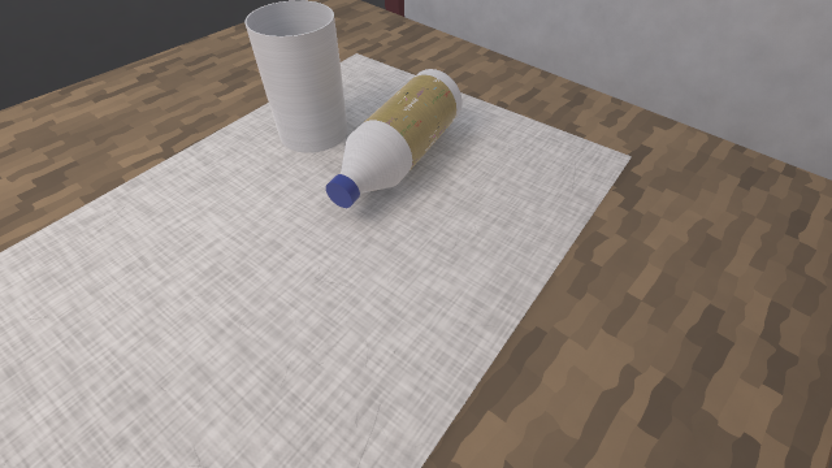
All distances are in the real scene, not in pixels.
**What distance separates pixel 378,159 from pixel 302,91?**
11.5 centimeters

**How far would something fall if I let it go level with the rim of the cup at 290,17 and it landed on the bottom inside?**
13.2 centimeters

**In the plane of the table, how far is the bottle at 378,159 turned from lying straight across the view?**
61°

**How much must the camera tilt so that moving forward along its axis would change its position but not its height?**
48°

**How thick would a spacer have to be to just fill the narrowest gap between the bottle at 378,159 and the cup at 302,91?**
4.3 centimeters

